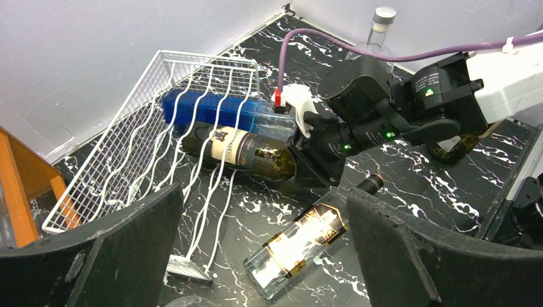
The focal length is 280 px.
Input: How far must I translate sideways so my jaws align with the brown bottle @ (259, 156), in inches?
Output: Left 0.4 inches
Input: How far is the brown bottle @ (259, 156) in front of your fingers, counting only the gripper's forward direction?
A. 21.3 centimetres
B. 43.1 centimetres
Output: A
